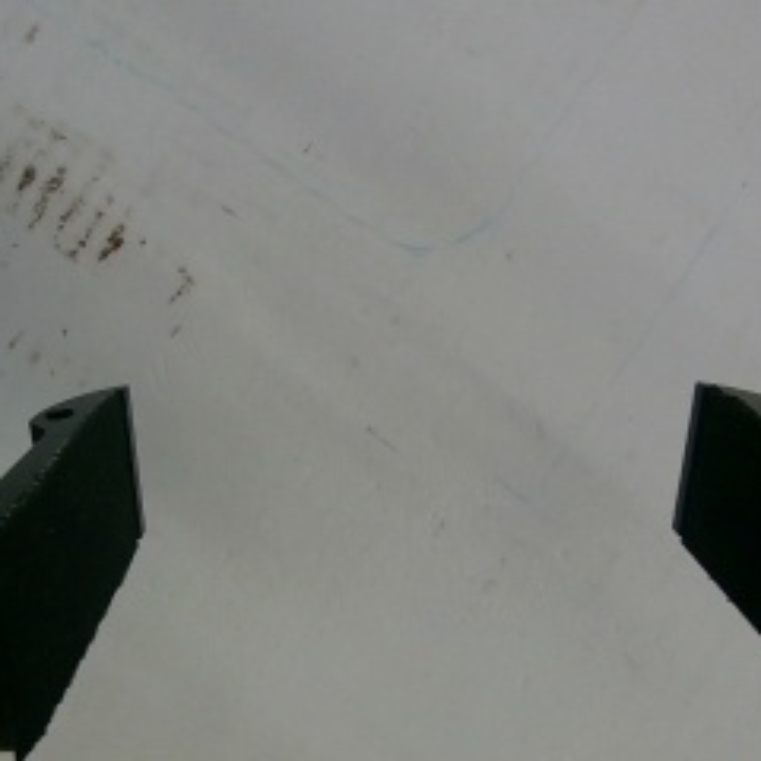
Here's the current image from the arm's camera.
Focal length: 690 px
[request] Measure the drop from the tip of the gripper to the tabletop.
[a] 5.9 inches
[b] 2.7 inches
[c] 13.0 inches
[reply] a
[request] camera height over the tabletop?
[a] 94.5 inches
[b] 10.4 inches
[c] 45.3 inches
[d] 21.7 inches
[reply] b
